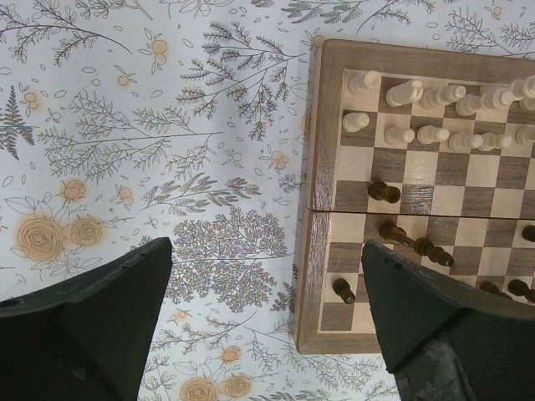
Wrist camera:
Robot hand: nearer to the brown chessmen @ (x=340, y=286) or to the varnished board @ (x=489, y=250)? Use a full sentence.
The fingertips lie closer to one of the brown chessmen @ (x=340, y=286) and the varnished board @ (x=489, y=250): the brown chessmen.

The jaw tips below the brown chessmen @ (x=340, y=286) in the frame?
No.

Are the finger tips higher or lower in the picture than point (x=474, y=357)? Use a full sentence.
The finger tips are higher in the picture.

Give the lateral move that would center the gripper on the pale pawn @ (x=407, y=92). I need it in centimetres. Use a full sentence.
The side offset from the fingertips to the pale pawn @ (x=407, y=92) works out to 10.7 centimetres to the right.

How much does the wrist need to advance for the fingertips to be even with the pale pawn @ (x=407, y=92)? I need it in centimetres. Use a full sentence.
The approach-axis offset between the TCP and the pale pawn @ (x=407, y=92) is 14.3 centimetres.

